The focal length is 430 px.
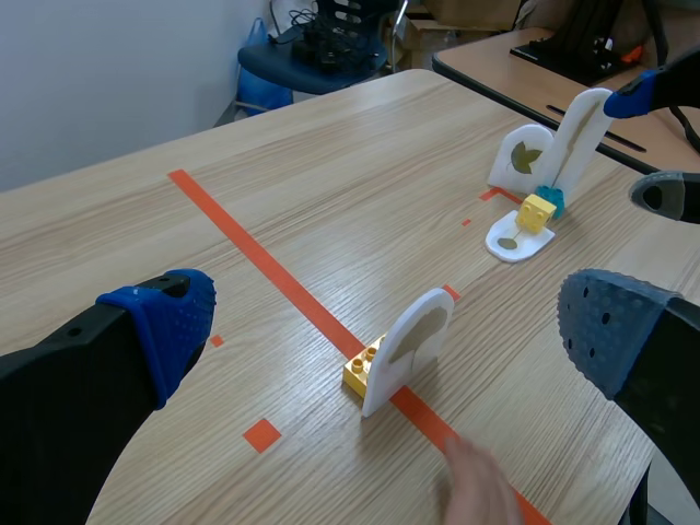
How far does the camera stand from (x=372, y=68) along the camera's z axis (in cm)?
159.0

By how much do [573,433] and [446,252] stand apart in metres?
0.21

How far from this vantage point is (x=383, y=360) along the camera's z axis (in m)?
0.28

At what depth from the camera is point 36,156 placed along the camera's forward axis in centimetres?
93.6

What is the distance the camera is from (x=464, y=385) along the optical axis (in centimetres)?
35.5

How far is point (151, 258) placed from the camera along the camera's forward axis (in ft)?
1.35

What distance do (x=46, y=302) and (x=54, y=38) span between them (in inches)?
33.69

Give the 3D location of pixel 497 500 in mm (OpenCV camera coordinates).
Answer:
(91, 147, 273)

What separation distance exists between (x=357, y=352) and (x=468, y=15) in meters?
2.37

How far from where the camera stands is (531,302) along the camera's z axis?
0.43 meters

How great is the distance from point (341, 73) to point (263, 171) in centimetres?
116.1

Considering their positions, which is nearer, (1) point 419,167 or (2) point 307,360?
(2) point 307,360

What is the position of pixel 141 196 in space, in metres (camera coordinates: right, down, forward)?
(-0.234, -0.083, 0.471)

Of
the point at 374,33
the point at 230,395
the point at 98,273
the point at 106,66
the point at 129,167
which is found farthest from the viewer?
the point at 374,33

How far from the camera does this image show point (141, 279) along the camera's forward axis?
1.286 feet

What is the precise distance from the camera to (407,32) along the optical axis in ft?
7.47

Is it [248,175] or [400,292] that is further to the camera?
[248,175]
